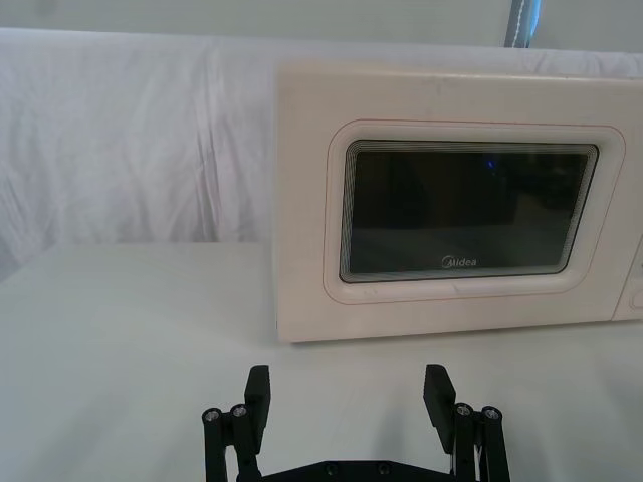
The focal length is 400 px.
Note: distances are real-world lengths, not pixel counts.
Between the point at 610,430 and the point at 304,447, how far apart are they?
23.2 cm

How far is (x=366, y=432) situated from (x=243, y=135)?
0.497 m

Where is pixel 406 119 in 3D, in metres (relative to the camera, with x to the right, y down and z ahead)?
(0.062, -0.092, 0.299)

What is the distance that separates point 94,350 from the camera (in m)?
0.379

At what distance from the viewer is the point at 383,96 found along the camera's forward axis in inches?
11.38

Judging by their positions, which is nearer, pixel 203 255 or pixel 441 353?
pixel 441 353

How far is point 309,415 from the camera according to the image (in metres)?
0.310

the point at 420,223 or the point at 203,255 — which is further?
the point at 203,255

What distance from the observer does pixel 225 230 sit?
70.0cm

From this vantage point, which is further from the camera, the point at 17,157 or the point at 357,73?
the point at 17,157

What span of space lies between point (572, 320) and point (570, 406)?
4.71 inches

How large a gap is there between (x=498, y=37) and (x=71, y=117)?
0.838 m

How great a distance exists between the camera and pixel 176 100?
2.015 feet

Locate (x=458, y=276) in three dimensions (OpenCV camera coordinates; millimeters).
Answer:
(127, 33, 375)

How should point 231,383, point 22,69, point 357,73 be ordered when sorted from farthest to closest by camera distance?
1. point 22,69
2. point 231,383
3. point 357,73

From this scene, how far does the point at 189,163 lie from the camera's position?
2.134 feet

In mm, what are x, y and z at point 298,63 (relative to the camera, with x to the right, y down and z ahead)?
(-18, -124, 276)

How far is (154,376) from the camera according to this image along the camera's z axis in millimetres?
350

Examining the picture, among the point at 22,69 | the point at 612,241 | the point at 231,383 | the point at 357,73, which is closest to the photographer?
the point at 357,73

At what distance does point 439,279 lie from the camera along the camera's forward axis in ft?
1.220

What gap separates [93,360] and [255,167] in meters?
0.395

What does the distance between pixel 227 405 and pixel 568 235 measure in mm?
346

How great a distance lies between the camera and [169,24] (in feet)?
2.519
